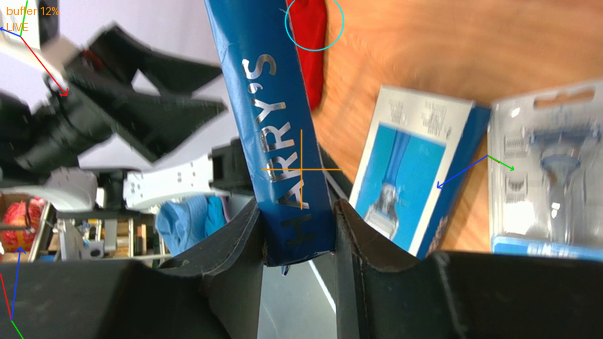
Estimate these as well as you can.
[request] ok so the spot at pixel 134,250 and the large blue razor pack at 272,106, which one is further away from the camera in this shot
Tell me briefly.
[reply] The spot at pixel 134,250 is further.
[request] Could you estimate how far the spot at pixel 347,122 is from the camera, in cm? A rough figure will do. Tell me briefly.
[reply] I'd say 45 centimetres.
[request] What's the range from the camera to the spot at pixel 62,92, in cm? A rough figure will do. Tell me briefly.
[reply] The depth is 28 centimetres.
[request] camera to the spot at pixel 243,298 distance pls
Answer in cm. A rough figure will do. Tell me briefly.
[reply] I'd estimate 9 centimetres.
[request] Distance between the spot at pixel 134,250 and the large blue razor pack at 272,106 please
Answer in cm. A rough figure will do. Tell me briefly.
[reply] Straight line: 440 centimetres.
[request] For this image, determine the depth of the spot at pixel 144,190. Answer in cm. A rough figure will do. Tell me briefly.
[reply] Somewhere near 52 centimetres.
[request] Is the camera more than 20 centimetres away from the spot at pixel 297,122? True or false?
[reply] false
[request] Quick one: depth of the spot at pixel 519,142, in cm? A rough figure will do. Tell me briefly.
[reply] Roughly 25 centimetres.
